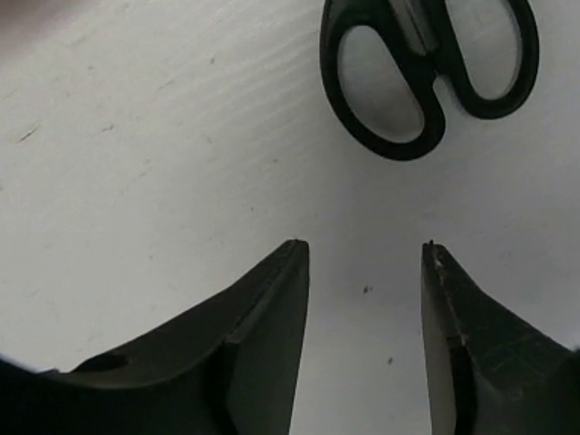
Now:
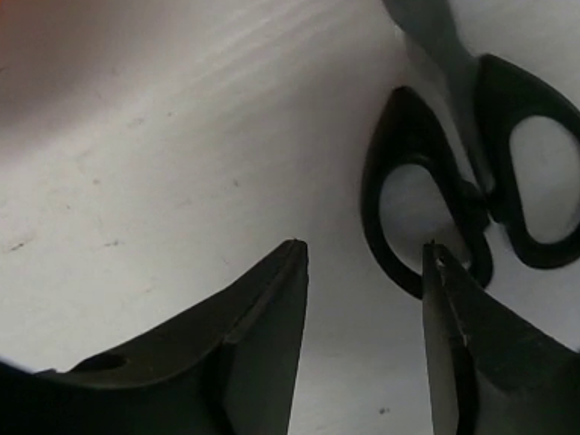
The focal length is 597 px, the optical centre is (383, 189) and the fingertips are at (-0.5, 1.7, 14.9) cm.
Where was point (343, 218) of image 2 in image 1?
[310, 88]
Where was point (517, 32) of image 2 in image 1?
out of view
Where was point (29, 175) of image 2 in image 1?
[32, 65]
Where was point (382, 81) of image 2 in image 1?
out of view
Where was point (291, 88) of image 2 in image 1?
out of view
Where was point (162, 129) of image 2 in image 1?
[145, 12]
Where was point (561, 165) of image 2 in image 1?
[492, 20]
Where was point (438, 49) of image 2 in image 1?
out of view
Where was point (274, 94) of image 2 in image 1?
out of view
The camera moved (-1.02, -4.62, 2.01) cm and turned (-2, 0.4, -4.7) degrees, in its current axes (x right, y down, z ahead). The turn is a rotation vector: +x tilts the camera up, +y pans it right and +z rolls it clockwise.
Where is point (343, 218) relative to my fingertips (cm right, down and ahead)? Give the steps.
Match in image 1: (310, 88)
Lens distortion: small
Corrected for the turn = (310, 88) rotated by (2, -0.4, 4.7) degrees = (315, 60)
Shift in y = 60 - 218 = -158 px
Pixels from centre = 60 - 189 = -129 px
Depth = (focal length · move down - pixels from centre · move ahead) / shift = (597 · (-4.62) - (-129) · 2.01) / (-158) = (-2758.14 - (-259.29)) / (-158) = -2498.85 / (-158) = 15.8 cm
Right of the camera = (x - centre x) · depth / focal length = (343 - 383) · 15.8 / 597 = -1.1 cm
Down from the camera = (y - centre y) · depth / focal length = (218 - 189) · 15.8 / 597 = 0.8 cm
From the fingertips = (right, down, depth) - fingertips = (-1.1, 0.8, 15.8) - (-0.5, 1.7, 14.9) = (-0.6, -0.9, 0.9) cm
Between the fingers? maybe
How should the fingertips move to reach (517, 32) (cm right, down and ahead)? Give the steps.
Match in image 1: out of view, so can't triangulate
Depth by eye ≈ 13.8 cm
Right of the camera = (x - centre x) · depth / focal length = (517 - 383) · 13.8 / 597 = 3.1 cm
Down from the camera = (y - centre y) · depth / focal length = (32 - 189) · 13.8 / 597 = -3.6 cm
From the fingertips = (right, down, depth) - fingertips = (3.1, -3.6, 13.8) - (-0.5, 1.7, 14.9) = (3.6, -5.3, -1.1) cm
Between the fingers? no
